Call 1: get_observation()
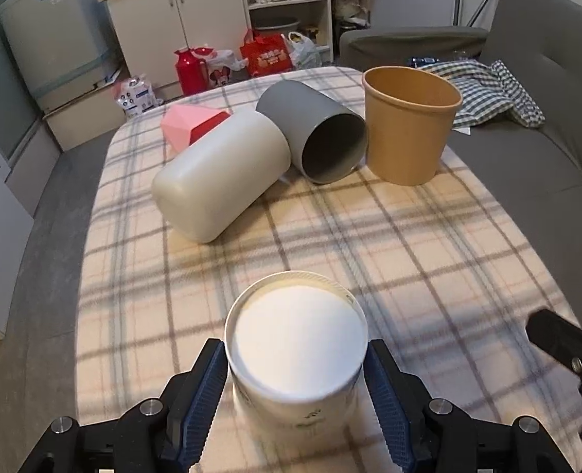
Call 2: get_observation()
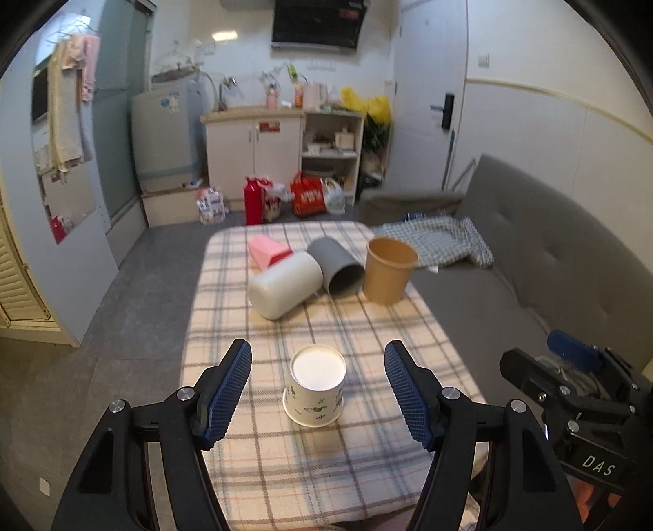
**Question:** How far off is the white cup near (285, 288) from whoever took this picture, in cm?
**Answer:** 34.9 centimeters.

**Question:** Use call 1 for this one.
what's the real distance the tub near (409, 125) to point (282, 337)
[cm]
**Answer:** 19.5 centimeters.

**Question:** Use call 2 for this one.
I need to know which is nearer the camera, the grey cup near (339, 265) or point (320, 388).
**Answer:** Point (320, 388).

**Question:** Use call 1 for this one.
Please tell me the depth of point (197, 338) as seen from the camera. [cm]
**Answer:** 20.2 centimeters.

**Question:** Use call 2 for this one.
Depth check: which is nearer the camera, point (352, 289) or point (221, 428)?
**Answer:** Point (221, 428).

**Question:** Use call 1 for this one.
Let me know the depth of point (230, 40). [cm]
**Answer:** 148.1 centimeters.

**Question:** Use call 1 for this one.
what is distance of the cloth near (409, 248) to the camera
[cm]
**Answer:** 23.2 centimeters.

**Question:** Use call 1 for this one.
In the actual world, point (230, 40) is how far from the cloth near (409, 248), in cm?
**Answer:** 171.0 centimeters.

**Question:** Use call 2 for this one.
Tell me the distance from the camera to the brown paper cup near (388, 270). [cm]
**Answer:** 36.4 centimeters.

